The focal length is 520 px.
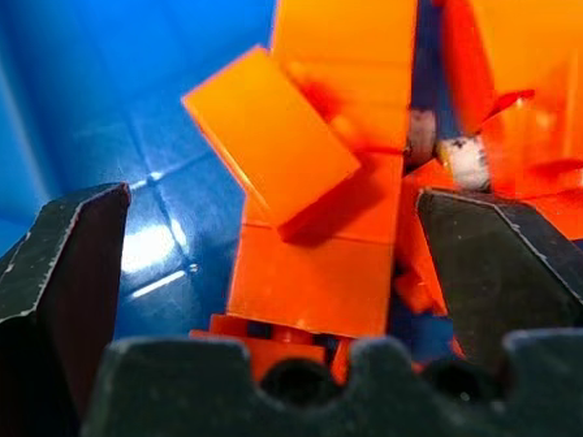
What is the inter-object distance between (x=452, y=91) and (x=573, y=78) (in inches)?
1.38

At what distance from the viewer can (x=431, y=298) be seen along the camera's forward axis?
0.117 meters

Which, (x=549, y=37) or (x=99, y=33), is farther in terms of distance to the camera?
(x=99, y=33)

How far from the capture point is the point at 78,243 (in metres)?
0.072

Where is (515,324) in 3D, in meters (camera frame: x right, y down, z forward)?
(0.032, 0.015, 0.078)

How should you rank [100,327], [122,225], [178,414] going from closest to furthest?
1. [178,414]
2. [100,327]
3. [122,225]

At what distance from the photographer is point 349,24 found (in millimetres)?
115

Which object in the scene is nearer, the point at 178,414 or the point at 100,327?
the point at 178,414

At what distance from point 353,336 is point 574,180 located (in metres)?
0.053

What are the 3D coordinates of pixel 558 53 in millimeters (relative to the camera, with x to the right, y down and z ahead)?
(54, -34, 108)

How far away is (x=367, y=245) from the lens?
10.7cm

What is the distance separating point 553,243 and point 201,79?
100 millimetres

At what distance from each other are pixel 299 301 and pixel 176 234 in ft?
0.136

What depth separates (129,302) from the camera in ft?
0.413

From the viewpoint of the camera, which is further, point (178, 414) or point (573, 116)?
point (573, 116)

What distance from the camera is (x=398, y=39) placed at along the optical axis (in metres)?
0.113

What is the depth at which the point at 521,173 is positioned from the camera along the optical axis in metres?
0.110

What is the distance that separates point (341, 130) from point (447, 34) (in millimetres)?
50

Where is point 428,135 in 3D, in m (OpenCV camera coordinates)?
(0.033, -0.020, 0.128)

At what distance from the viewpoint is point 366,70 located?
11.2 centimetres

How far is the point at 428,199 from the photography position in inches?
4.16

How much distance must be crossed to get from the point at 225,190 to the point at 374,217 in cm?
4.2

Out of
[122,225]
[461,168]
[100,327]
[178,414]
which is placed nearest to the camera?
[178,414]
